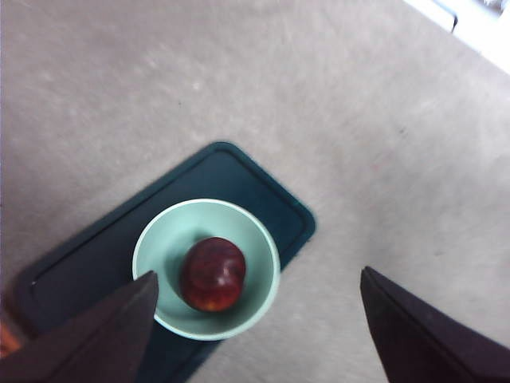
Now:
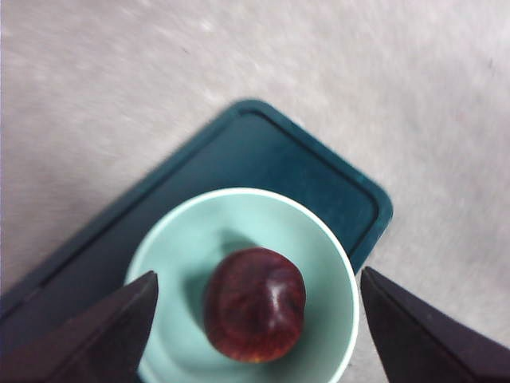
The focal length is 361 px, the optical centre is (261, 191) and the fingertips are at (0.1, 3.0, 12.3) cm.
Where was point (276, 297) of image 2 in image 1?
[226, 265]
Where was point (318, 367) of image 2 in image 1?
[248, 313]
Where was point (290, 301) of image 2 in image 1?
[234, 269]
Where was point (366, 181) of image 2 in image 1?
[300, 206]
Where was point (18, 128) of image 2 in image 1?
[55, 148]
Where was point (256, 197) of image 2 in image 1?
[219, 205]
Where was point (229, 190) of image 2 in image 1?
[202, 200]
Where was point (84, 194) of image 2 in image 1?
[100, 197]
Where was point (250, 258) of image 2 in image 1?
[212, 242]
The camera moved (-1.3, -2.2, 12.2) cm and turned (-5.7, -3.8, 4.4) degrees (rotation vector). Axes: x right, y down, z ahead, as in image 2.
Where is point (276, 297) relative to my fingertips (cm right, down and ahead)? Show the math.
In image 1: (226, 265)
Lens distortion: small
Corrected for the turn = (226, 265) rotated by (5.7, 3.8, -4.4) degrees = (255, 230)
Disparity in y = 230 - 297 = -67 px
Pixels from centre = 230 - 191 = 39 px
Depth = (focal length * move down - pixels from centre * move ahead) / disparity = (361 * (-2.2) - 39 * 12.2) / (-67) = (-794.2 - 475.8) / (-67) = -1270 / (-67) = 19.0 cm
Right of the camera = (x - centre x) * depth / focal length = (276 - 261) * 19.0 / 361 = 0.8 cm
Down from the camera = (y - centre y) * depth / focal length = (297 - 191) * 19.0 / 361 = 5.6 cm
From the fingertips = (right, down, depth) - fingertips = (0.8, 5.6, 19.0) - (0.1, 3.0, 12.3) = (0.7, 2.6, 6.7) cm
Is that point where the fingertips would close? no
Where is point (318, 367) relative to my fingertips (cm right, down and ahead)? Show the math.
In image 1: (248, 313)
Lens distortion: small
Corrected for the turn = (248, 313) rotated by (5.7, 3.8, -4.4) degrees = (280, 274)
Disparity in y = 274 - 367 = -93 px
Pixels from centre = 274 - 191 = 83 px
Depth = (focal length * move down - pixels from centre * move ahead) / disparity = (361 * (-2.2) - 83 * 12.2) / (-93) = (-794.2 - 1012.6) / (-93) = -1806.8 / (-93) = 19.4 cm
Right of the camera = (x - centre x) * depth / focal length = (318 - 261) * 19.4 / 361 = 3.1 cm
Down from the camera = (y - centre y) * depth / focal length = (367 - 191) * 19.4 / 361 = 9.5 cm
From the fingertips = (right, down, depth) - fingertips = (3.1, 9.5, 19.4) - (0.1, 3.0, 12.3) = (3.0, 6.5, 7.1) cm
Is that point where the fingertips would close? no
